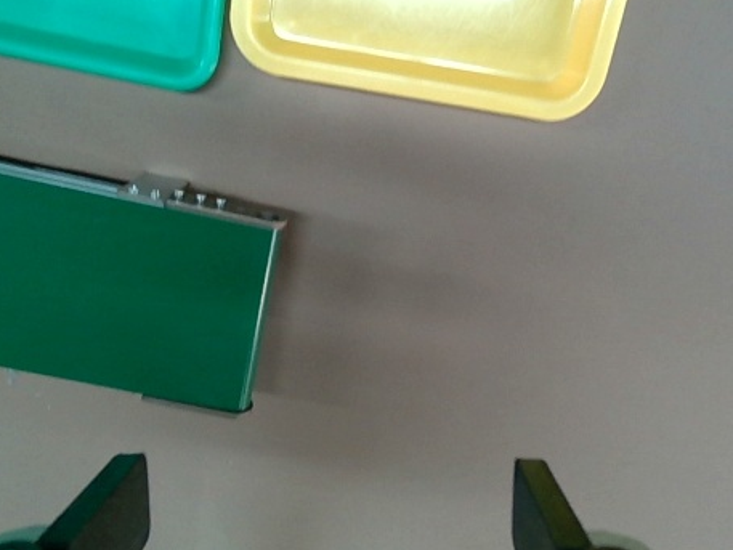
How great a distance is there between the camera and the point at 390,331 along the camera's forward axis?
53.1 centimetres

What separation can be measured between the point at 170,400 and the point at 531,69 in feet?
1.206

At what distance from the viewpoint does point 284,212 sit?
49.4cm

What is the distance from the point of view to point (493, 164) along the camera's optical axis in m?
0.478

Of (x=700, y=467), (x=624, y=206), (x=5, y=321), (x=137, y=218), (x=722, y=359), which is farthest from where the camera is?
(x=700, y=467)

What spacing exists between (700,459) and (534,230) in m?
0.282

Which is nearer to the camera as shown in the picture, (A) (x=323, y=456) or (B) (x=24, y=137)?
(B) (x=24, y=137)

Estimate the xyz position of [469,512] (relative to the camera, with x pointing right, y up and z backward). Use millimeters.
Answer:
(98, -226, -599)

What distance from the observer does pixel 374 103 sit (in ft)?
1.516

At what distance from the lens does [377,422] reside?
1.850ft

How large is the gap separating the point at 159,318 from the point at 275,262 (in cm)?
9.4

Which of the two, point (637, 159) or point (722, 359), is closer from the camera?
point (637, 159)

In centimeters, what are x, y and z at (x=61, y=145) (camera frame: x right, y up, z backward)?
(-23.5, 10.1, -47.7)

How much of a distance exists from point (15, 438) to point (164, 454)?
0.447 ft

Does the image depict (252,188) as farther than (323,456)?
No

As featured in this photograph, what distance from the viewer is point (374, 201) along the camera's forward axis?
49.0 centimetres

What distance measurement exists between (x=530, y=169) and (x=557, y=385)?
0.197 m

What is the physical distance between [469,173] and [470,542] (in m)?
0.366

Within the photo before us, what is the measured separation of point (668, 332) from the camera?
52.8cm

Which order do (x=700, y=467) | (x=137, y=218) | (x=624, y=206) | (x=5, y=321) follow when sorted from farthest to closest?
(x=700, y=467) > (x=624, y=206) > (x=5, y=321) > (x=137, y=218)

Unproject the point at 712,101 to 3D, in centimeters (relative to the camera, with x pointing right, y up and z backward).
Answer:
(26.3, 13.2, -45.8)

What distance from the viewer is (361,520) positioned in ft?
1.982

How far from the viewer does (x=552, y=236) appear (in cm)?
49.8
